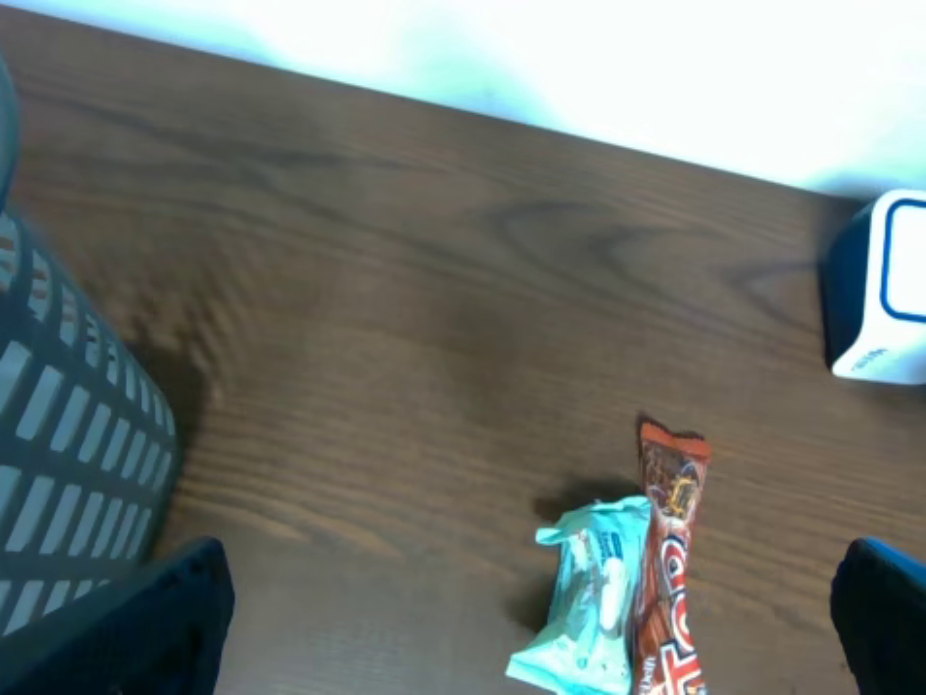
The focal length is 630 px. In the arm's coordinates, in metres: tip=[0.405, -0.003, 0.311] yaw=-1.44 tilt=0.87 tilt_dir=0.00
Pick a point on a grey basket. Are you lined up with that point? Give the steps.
Grey basket: at (41, 426)
Where the gripper would land if lowered vertically: (447, 606)
Error right in the image ≈ -0.156 m
Error up in the image ≈ 0.056 m
Image right, in the arm's axes = (cos(yaw), sin(yaw)) = (cos(-1.44), sin(-1.44)) = (0.130, -0.991)
Image up, in the arm's axes = (-sin(yaw), cos(yaw)) = (0.991, 0.130)
Move = error right × image right + error up × image up = -0.156 × (0.130, -0.991) + 0.056 × (0.991, 0.130) = (0.035, 0.162) m
Target = tip + move = (0.405, -0.003) + (0.035, 0.162) = (0.440, 0.159) m
Distance to move = √(0.035² + 0.162²) = 0.166 m
Lined up (within 0.02 m)? 0.166 ≥ 0.02, so no
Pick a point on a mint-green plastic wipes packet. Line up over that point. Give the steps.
Mint-green plastic wipes packet: at (575, 661)
Where the gripper would land if lowered vertically: (447, 606)
Error right in the image ≈ 0.071 m
Error up in the image ≈ -0.027 m
Image right, in the arm's axes = (cos(yaw), sin(yaw)) = (cos(-1.44), sin(-1.44)) = (0.130, -0.991)
Image up, in the arm's axes = (-sin(yaw), cos(yaw)) = (0.991, 0.130)
Move = error right × image right + error up × image up = 0.071 × (0.130, -0.991) + (-0.027) × (0.991, 0.130) = (-0.018, -0.074) m
Target = tip + move = (0.405, -0.003) + (-0.018, -0.074) = (0.387, -0.077) m
Distance to move = √((-0.018)² + (-0.074)²) = 0.076 m
Already lined up (within 0.02 m)? 0.076 ≥ 0.02, so no
